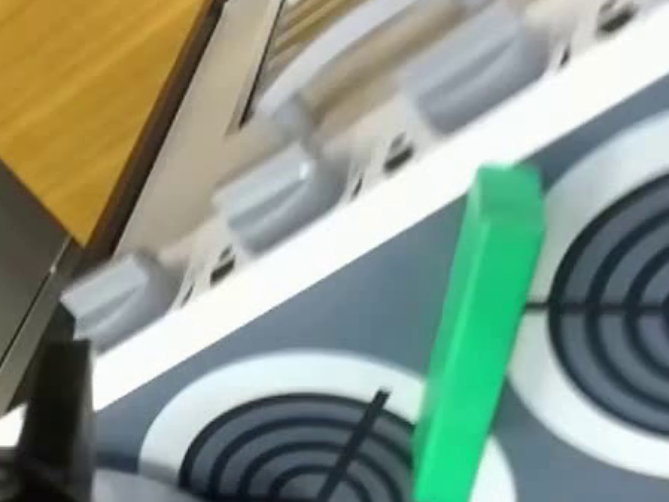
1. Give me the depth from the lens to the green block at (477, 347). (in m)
0.279 m
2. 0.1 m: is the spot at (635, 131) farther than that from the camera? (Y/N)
Y
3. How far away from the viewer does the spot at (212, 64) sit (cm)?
62.2 cm
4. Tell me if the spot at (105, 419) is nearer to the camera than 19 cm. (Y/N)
N
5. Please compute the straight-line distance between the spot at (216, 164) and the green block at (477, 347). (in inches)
8.4 in
